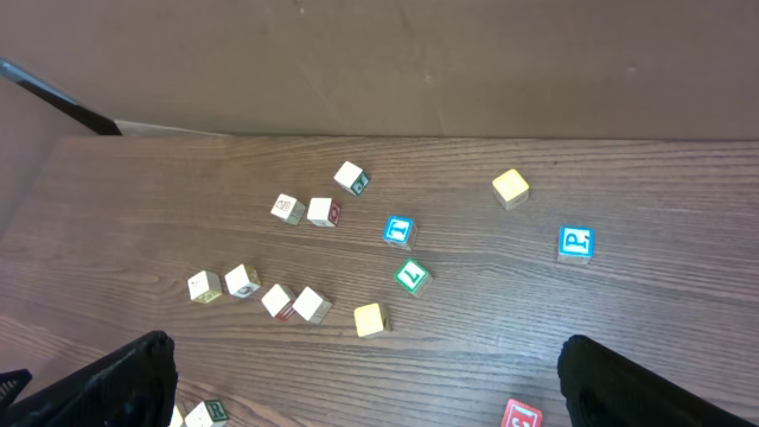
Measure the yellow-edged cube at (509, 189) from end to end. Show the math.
Physical size ≈ 3.6 cm
Edge pixels: (497, 198), (524, 180)
Size in the image = √((524 − 497)² + (198 − 180)²) = 32 px
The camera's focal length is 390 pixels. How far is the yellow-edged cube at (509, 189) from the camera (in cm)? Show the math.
Depth = focal length × physical size ÷ size in the image = 390 × 3.6 ÷ 32 = 43.9 cm
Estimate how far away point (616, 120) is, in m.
0.412
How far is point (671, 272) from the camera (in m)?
0.372
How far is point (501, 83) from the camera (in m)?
0.400
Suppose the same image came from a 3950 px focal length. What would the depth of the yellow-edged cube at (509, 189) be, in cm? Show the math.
Depth = focal length × physical size ÷ size in the image = 3950 × 3.6 ÷ 32 = 444.4 cm
